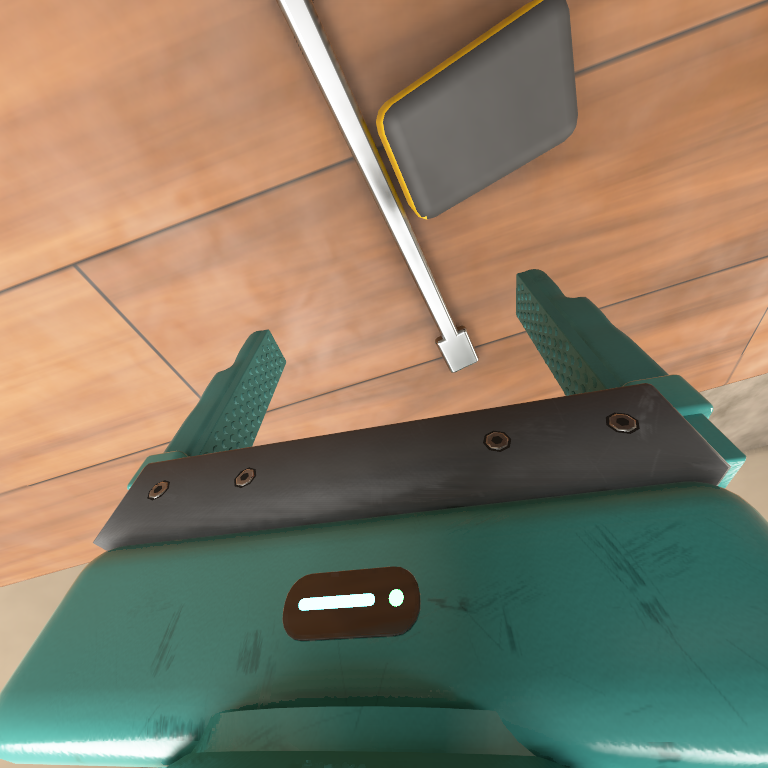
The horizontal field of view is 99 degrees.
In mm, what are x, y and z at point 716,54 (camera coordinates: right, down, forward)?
(158, -156, 155)

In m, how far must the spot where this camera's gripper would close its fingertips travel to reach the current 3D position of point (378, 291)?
0.069

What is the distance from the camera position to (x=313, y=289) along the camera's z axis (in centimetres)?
20.5

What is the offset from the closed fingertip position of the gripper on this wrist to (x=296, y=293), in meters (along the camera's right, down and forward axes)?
(-0.058, -0.028, 0.055)

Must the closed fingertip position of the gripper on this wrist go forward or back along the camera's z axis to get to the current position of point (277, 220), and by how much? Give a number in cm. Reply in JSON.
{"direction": "forward", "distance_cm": 2.8}

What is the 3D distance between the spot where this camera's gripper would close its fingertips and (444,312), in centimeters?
8.0

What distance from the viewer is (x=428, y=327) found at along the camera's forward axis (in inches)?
9.19

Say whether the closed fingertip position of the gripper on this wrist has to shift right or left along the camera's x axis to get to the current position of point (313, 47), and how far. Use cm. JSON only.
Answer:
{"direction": "left", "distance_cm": 3.1}

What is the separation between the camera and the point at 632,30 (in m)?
0.146

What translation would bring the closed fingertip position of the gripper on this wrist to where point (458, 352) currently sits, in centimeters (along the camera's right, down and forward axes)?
(5.2, 0.5, 9.1)

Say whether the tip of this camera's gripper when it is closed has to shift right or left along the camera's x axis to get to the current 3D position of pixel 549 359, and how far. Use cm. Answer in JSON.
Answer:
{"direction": "right", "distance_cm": 5.5}

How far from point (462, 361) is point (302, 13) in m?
0.197

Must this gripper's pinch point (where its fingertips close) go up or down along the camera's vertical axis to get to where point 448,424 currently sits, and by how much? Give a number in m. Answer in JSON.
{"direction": "down", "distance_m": 0.037}

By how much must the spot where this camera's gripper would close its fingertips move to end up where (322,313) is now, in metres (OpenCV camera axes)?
(-0.043, -0.018, 0.066)

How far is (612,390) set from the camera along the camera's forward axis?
6.1 centimetres

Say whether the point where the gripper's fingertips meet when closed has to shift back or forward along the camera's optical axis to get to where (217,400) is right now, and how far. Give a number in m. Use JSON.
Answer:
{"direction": "back", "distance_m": 0.035}

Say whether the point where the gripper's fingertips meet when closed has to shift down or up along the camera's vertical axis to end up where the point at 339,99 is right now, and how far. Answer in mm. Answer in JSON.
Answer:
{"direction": "up", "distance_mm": 96}

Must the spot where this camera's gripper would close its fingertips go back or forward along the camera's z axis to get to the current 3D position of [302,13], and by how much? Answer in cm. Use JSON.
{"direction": "back", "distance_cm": 2.4}
